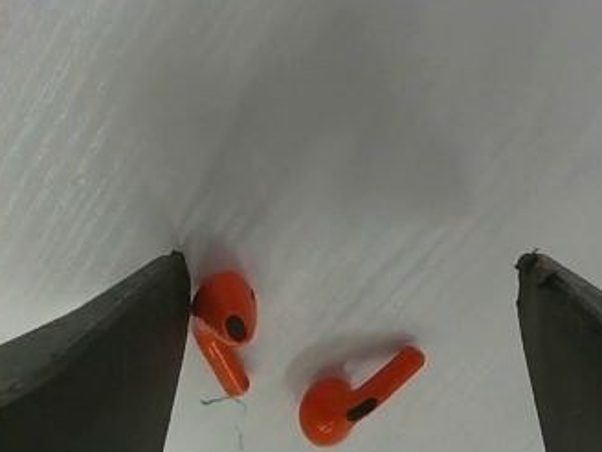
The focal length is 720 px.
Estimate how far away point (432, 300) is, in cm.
17.1
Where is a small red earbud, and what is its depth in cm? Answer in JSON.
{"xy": [224, 300], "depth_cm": 15.3}
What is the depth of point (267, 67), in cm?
14.1
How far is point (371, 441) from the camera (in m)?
0.18
